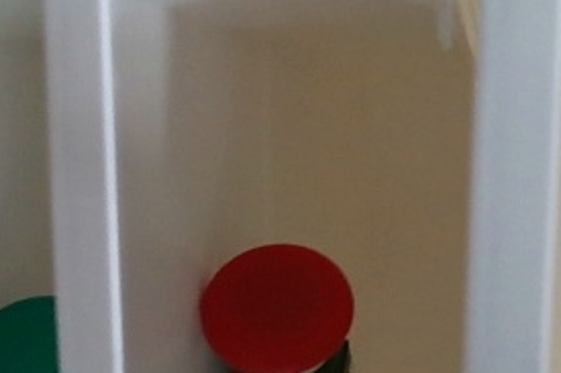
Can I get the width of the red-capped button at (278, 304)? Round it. The physical width of the red-capped button at (278, 304) comes out to 4 cm.
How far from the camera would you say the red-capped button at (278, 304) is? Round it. By my estimate, the red-capped button at (278, 304) is 20 cm from the camera.
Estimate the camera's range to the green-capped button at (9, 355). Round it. The estimated depth of the green-capped button at (9, 355) from the camera is 21 cm.
